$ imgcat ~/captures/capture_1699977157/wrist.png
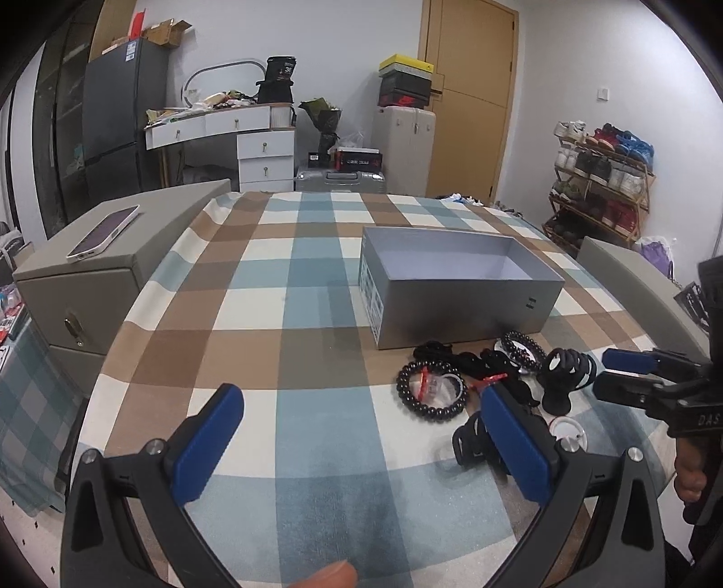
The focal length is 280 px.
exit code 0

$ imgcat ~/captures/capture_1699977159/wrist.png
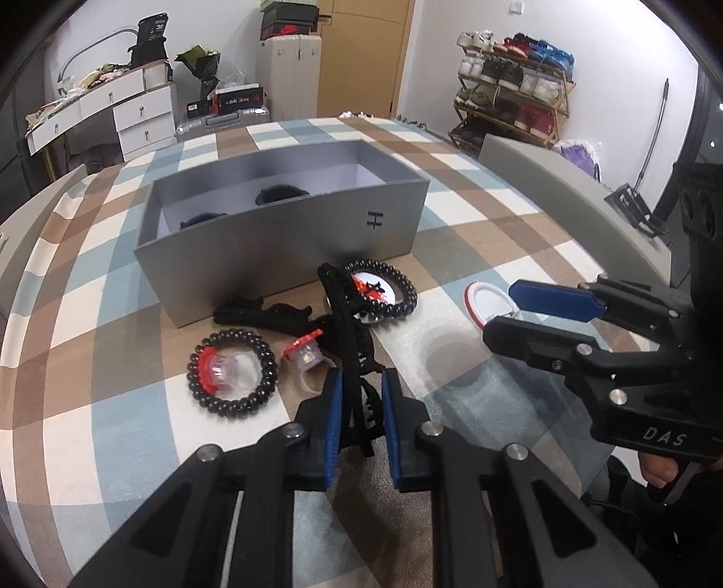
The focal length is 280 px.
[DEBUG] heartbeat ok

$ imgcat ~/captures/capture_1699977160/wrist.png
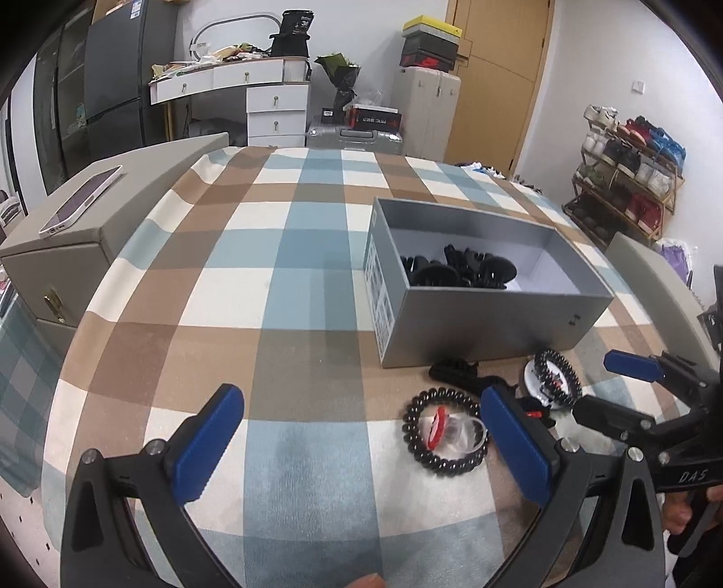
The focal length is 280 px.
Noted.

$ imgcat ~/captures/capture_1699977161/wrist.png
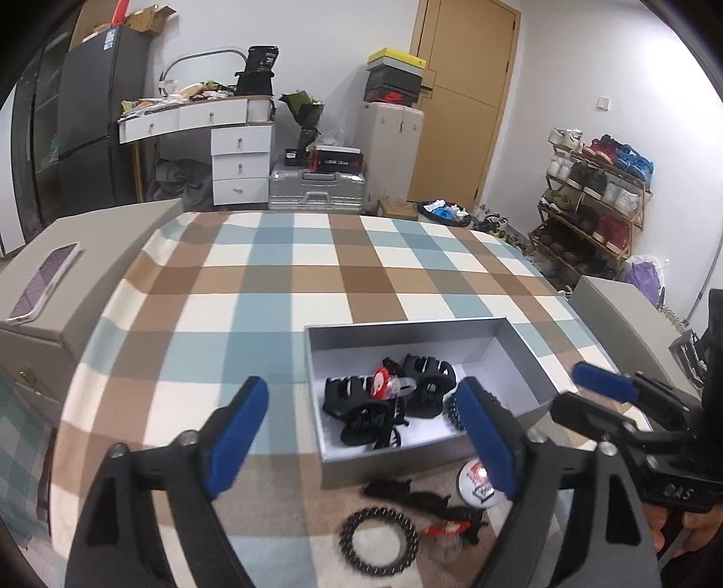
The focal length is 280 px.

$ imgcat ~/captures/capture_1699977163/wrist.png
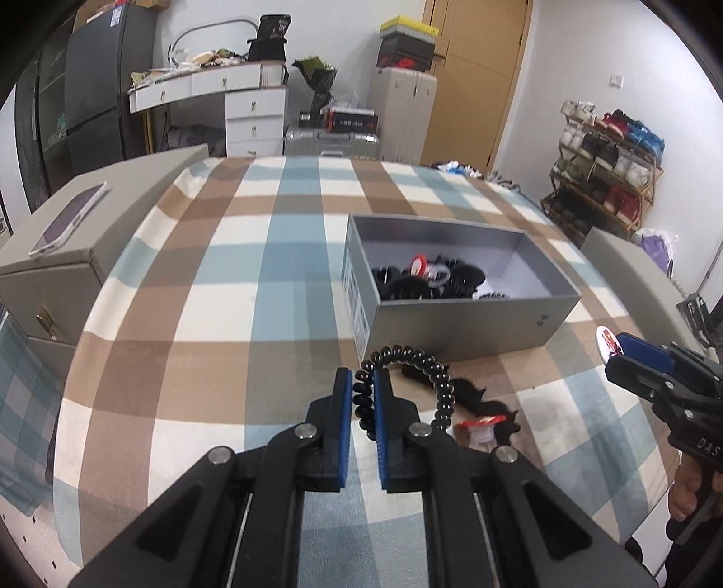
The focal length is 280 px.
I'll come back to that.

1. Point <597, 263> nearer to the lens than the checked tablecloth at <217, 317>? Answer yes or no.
No
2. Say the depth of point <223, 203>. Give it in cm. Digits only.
32.7
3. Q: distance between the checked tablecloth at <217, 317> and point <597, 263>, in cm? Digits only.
63.0
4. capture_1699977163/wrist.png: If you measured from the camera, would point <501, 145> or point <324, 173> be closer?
point <324, 173>
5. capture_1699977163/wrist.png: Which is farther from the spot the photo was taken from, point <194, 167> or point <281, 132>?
point <281, 132>
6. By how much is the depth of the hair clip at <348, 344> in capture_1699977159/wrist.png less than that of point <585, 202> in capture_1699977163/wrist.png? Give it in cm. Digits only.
107.0
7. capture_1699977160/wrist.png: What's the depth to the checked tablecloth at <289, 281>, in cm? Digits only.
21.0
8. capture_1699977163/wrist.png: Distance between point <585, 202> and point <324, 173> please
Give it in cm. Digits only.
167.2
